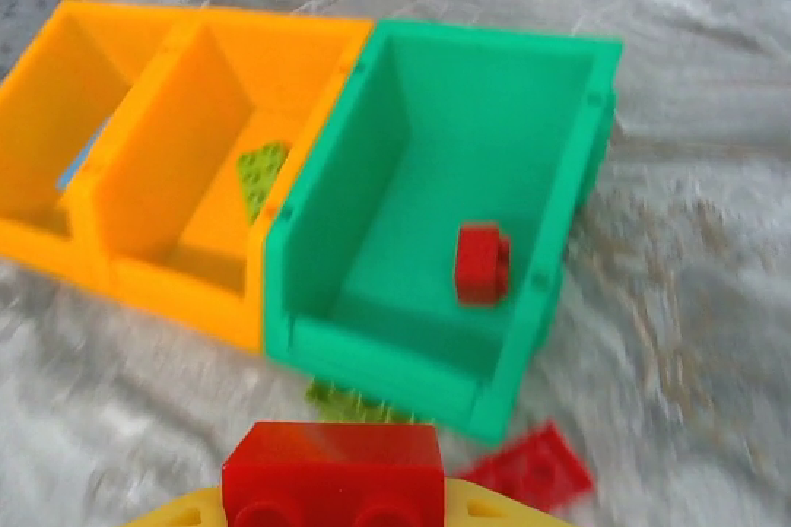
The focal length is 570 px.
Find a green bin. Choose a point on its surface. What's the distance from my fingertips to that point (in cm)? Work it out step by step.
Where the fingertips would meet: at (332, 517), depth: about 9.3 cm
Green bin: at (495, 41), depth: about 26.9 cm
Ahead = object depth - fingertip depth = 26.9 - 9.3 = 17.6 cm
Right of the fingertips: about 8.0 cm
Down from the fingertips: about -15.9 cm
Total distance = sqrt(ahead^2 + right^2 + down^2) = sqrt(17.6^2 + 8.0^2 + (-15.9)^2) = 25.0 cm
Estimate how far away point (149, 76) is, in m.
0.331
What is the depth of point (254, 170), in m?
0.363
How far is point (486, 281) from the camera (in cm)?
26.9
